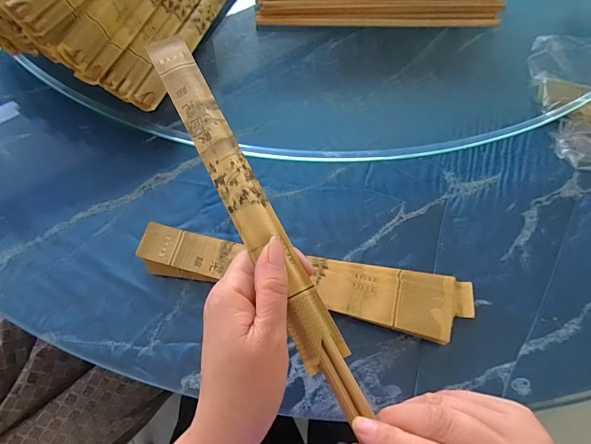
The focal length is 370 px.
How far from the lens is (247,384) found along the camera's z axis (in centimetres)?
19.6

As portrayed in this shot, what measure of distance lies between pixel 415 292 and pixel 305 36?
0.285 meters

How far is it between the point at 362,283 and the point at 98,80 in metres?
0.303

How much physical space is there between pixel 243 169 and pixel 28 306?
22.8 centimetres

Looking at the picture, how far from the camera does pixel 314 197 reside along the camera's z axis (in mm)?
370

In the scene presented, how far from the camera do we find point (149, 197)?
35.6 centimetres

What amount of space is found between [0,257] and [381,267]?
0.345m

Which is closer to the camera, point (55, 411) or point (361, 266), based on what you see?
point (361, 266)

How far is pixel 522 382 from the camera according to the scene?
31.2cm

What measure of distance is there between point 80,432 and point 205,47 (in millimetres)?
510

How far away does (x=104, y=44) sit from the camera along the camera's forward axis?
34.3cm

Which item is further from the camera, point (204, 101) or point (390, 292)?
point (390, 292)

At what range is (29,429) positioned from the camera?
0.437 m

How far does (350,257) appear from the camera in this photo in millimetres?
346

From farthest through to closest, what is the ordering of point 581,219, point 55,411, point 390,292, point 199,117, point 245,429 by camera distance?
point 55,411
point 581,219
point 390,292
point 199,117
point 245,429

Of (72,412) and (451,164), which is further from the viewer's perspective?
(72,412)

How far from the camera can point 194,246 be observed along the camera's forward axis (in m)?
0.321

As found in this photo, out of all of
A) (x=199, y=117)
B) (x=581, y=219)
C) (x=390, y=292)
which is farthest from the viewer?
(x=581, y=219)

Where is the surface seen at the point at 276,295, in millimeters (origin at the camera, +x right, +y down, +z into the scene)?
(-11, 42, 215)

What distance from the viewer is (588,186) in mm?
393

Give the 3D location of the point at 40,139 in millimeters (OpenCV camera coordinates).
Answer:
(-272, -89, 376)

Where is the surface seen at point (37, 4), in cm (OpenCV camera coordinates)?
(-22.9, -19.3, 31.1)

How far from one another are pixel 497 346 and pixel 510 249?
9.1 centimetres
